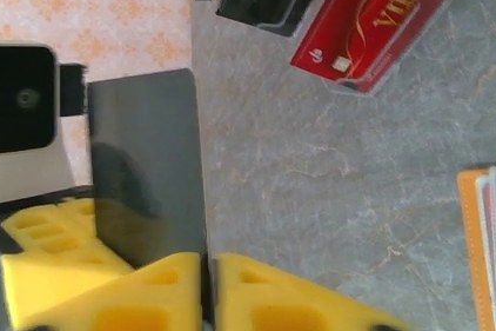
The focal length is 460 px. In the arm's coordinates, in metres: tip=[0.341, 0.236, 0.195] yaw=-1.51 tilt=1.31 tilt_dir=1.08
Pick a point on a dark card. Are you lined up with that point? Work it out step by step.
Dark card: pixel (146, 164)
Going straight down, the gripper lands: right of the picture
Gap right in the picture ≈ -0.017 m
Gap up in the picture ≈ 0.022 m
Picture right, in the arm's axes = (cos(yaw), sin(yaw)) = (cos(-1.51), sin(-1.51)) = (0.061, -0.998)
Picture up, in the arm's axes = (-sin(yaw), cos(yaw)) = (0.998, 0.061)
Move = gap right · picture right + gap up · picture up = -0.017 · (0.061, -0.998) + 0.022 · (0.998, 0.061) = (0.021, 0.018) m
Target = tip + move = (0.341, 0.236) + (0.021, 0.018) = (0.362, 0.254) m
Length of the move = √(0.021² + 0.018²) = 0.028 m
Lined up (within 0.02 m)? 0.028 ≥ 0.02, so no
